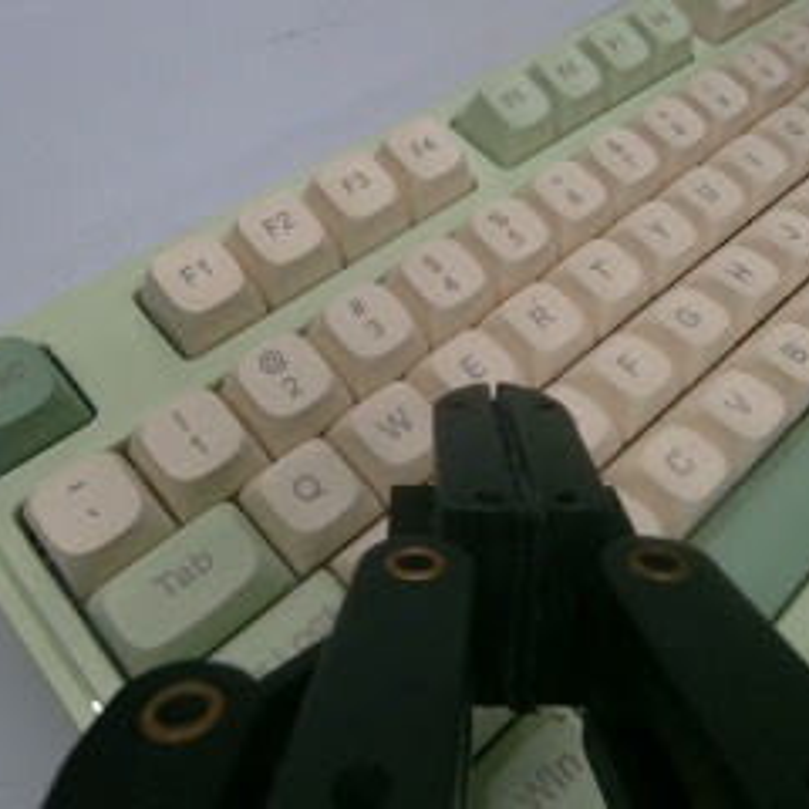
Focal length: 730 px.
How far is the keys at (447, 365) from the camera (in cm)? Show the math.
Actual span: about 1.8 cm
Endpoints: (414, 371), (507, 355)
Apparent span = sqrt((507 - 414)^2 + (371 - 355)^2) = 94 px
Distance = focal length * actual span / apparent span = 730 * 1.8 / 94 = 14.0 cm
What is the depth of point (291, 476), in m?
0.121
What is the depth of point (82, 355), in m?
0.134
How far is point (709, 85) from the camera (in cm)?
18.3
